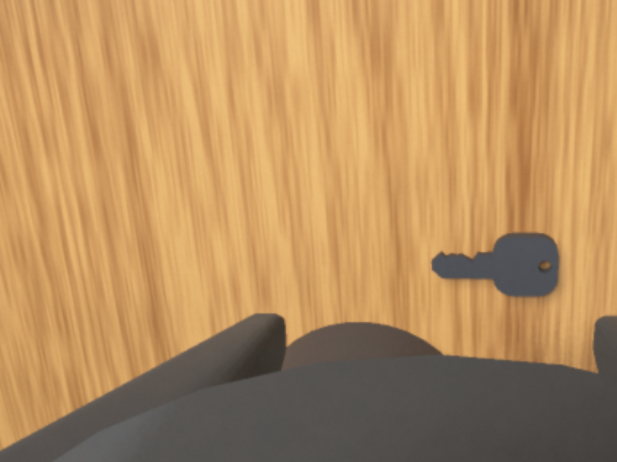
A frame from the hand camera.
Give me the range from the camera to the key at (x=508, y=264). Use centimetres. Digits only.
23.7
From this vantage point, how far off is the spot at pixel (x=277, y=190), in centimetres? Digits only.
24.8
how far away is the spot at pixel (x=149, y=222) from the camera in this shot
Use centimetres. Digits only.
26.1
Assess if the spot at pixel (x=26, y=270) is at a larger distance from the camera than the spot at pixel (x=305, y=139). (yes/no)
Yes.
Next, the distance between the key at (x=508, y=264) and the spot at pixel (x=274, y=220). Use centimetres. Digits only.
7.2
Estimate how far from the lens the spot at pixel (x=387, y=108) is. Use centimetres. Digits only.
23.1
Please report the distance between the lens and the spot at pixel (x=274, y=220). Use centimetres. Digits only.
25.2
